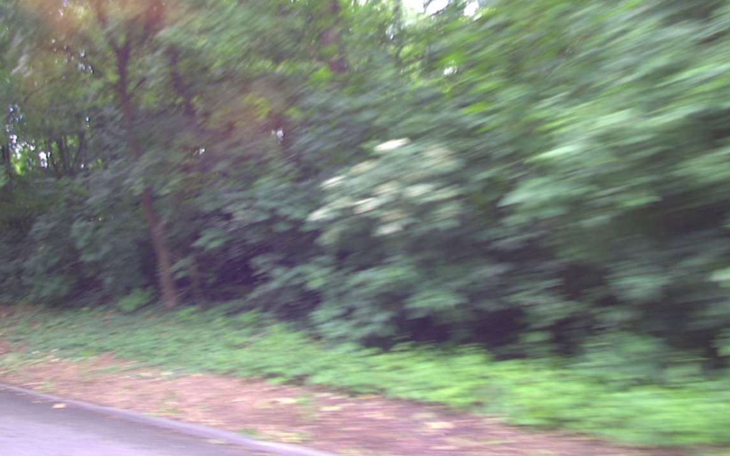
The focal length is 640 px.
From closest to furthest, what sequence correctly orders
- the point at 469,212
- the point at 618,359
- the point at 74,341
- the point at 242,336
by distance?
the point at 618,359 < the point at 469,212 < the point at 242,336 < the point at 74,341

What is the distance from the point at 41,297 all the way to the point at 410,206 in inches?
312

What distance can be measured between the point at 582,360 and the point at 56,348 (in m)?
6.75

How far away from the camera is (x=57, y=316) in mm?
10985

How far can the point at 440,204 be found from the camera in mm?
5942

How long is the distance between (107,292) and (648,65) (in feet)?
30.4

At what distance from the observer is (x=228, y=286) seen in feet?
37.1

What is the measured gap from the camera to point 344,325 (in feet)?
22.8

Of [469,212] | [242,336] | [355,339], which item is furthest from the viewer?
[242,336]

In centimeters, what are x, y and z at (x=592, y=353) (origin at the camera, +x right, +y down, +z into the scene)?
(192, 106, 584)

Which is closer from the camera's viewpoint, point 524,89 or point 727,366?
point 727,366

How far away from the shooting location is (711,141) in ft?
16.4

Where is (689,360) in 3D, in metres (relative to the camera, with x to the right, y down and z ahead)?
(2.61, 1.06, 5.65)

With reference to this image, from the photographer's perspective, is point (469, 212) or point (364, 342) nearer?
point (469, 212)

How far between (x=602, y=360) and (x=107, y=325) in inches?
275

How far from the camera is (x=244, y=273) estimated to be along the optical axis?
11.6 metres

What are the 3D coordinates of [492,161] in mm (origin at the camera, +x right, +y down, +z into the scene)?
(1210, -624, 6529)

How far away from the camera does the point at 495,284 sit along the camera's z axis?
6.39 meters

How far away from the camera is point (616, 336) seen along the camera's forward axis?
5852 millimetres

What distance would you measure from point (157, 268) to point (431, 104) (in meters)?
4.95

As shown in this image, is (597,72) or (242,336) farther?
(242,336)

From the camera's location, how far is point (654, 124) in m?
4.73

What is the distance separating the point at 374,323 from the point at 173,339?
276 centimetres
